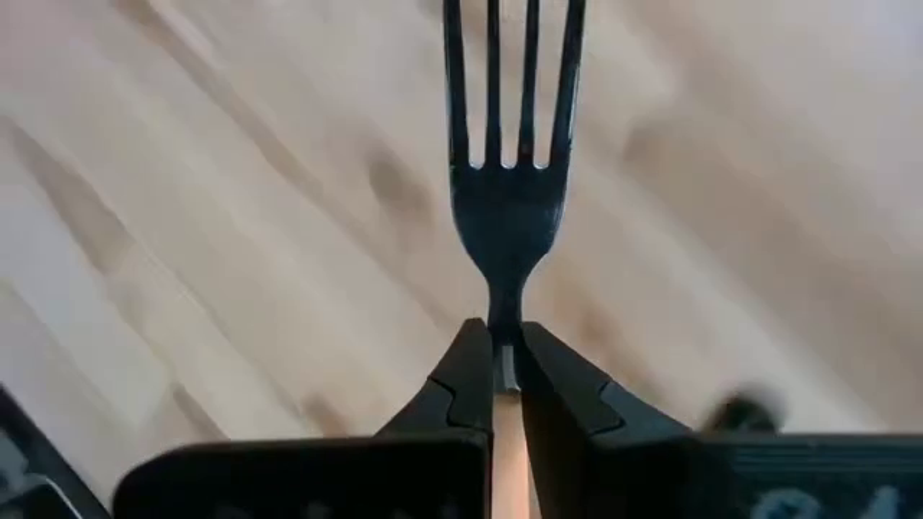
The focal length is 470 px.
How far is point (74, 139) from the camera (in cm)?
24.2
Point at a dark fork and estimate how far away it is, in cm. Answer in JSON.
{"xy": [508, 199], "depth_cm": 10.0}
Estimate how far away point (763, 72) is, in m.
0.166
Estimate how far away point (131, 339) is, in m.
0.245
